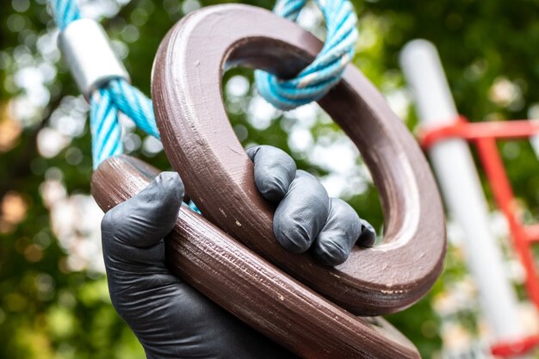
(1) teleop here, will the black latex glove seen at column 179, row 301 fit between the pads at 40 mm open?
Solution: No.
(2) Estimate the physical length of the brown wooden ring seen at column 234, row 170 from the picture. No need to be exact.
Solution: About 182 mm.
